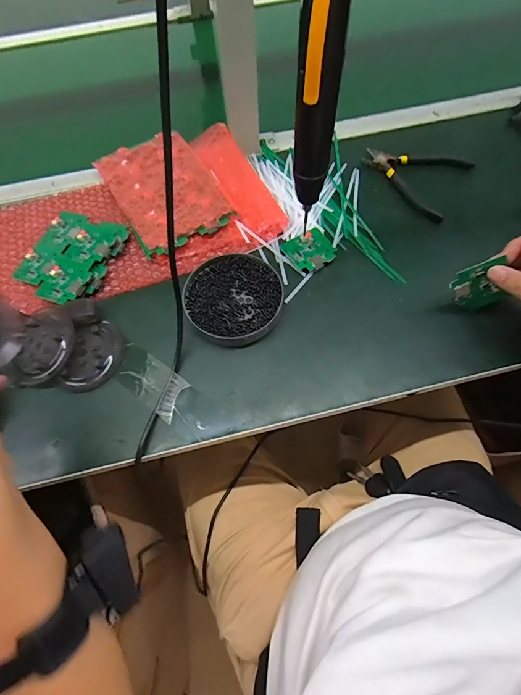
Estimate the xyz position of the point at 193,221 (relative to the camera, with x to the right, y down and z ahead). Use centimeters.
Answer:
(-8.5, -15.9, 44.3)

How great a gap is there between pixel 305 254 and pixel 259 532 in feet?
1.190

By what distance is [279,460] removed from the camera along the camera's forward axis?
1010mm

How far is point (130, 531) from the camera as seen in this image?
479 mm

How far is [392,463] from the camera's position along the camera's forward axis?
519 mm

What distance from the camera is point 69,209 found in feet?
1.606

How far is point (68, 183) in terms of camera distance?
0.518 metres

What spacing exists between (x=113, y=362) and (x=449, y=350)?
375 millimetres

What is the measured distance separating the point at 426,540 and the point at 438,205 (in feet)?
1.313

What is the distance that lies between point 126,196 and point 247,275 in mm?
206

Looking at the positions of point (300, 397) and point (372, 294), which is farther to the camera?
point (372, 294)

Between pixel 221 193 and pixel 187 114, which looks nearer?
pixel 221 193

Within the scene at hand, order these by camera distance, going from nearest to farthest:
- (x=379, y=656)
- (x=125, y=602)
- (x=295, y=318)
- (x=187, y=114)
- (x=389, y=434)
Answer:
(x=379, y=656) → (x=125, y=602) → (x=295, y=318) → (x=389, y=434) → (x=187, y=114)

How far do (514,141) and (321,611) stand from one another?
663 mm

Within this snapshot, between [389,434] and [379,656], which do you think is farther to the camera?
[389,434]

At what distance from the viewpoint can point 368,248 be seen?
1.455 feet

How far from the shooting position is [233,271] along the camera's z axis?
0.419 meters

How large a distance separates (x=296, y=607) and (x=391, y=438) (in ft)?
0.913

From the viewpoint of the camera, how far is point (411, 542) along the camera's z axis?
0.317m

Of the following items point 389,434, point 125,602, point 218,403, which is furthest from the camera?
point 389,434

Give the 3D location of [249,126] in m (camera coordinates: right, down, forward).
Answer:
(-0.015, -0.314, 0.498)

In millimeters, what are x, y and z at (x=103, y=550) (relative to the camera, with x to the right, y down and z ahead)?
(-129, 167, 289)

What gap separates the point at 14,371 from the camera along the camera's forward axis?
378 millimetres
